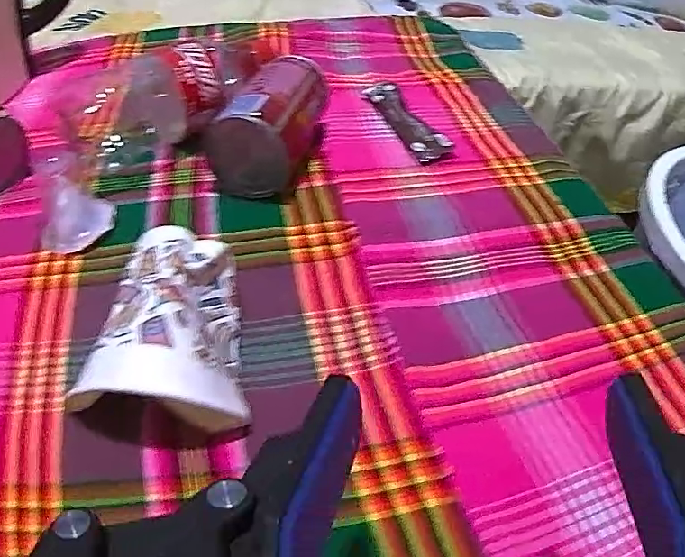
distance from camera to the point at <683, 484>? No need to be exact. ~7cm.
closer to camera: the point at <386, 308> or the point at <514, 12>? The point at <386, 308>.
How far off is the point at <89, 315> from the point at <273, 371>? No need to be exact. ~9cm.
